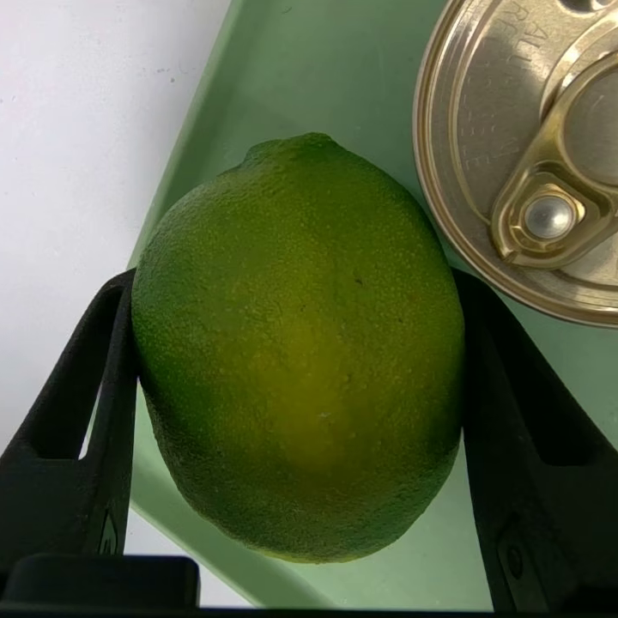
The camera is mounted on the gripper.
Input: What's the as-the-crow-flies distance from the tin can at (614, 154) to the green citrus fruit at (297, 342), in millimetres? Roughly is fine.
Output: 55 mm
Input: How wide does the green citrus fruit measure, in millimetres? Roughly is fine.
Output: 58 mm
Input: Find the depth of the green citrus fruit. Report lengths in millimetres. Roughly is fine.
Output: 86 mm
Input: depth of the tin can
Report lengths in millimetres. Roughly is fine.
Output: 82 mm
